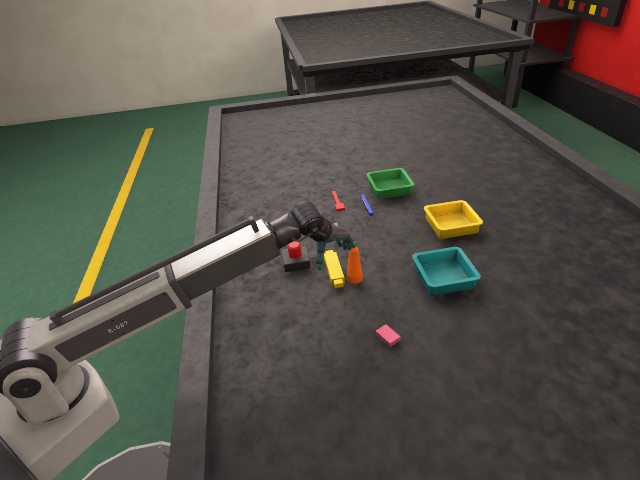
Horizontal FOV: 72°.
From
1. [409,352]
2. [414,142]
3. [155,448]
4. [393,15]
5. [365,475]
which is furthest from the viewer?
[393,15]

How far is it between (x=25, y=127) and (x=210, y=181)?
189.84 inches

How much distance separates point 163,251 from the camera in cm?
310.2

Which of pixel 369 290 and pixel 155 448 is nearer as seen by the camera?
pixel 369 290

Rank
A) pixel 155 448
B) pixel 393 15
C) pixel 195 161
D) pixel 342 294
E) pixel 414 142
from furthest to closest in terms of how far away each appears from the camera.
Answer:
pixel 393 15 > pixel 195 161 > pixel 414 142 > pixel 155 448 > pixel 342 294

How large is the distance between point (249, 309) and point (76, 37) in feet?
17.313

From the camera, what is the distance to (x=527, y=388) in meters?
1.074

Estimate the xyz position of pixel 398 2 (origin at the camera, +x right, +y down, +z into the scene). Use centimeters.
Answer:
(98.7, -298.7, 548.8)

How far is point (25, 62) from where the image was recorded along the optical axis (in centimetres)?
518.6

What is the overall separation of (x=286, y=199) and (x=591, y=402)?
1294 millimetres

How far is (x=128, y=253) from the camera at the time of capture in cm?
311.3

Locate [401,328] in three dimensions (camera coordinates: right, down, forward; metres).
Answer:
(0.235, 0.255, 1.258)

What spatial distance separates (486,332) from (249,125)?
1.915m

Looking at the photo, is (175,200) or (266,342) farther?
(175,200)

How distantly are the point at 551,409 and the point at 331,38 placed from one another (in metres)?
3.871

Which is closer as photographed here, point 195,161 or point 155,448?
point 155,448

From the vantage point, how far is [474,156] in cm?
209.0

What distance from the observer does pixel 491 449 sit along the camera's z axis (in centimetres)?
96.0

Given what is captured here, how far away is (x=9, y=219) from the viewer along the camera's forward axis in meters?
3.626

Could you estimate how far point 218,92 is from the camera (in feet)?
18.870

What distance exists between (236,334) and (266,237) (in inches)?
15.70

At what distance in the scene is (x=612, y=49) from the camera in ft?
13.321

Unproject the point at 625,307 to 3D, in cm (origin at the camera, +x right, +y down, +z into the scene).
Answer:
(88.3, 19.5, 126.1)
